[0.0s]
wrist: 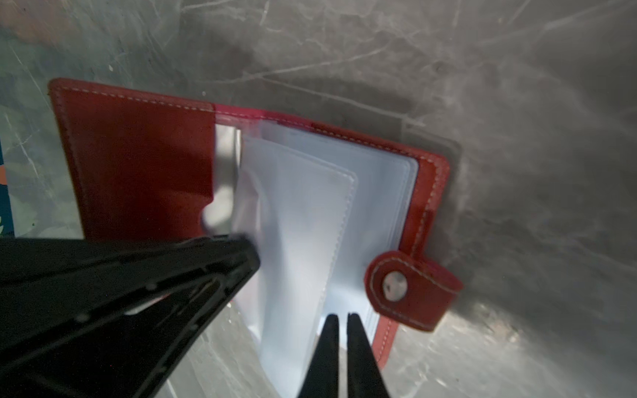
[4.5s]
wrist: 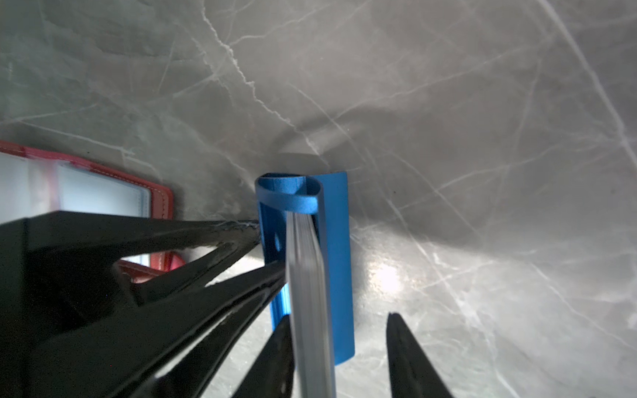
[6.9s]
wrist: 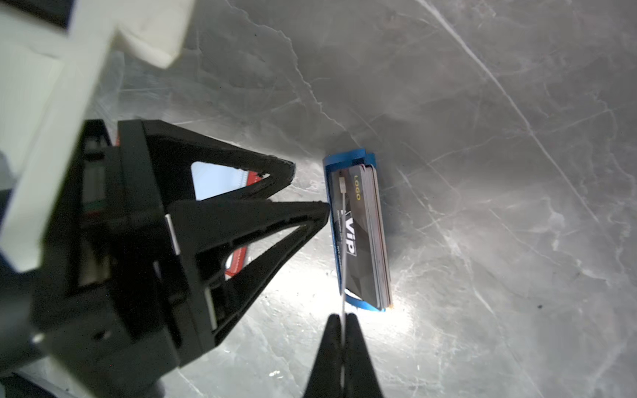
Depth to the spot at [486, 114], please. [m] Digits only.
0.18
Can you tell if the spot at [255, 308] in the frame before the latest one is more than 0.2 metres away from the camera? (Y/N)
N.
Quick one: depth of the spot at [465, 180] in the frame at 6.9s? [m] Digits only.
0.19
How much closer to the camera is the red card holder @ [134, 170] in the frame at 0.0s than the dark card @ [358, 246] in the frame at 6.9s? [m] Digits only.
0.06
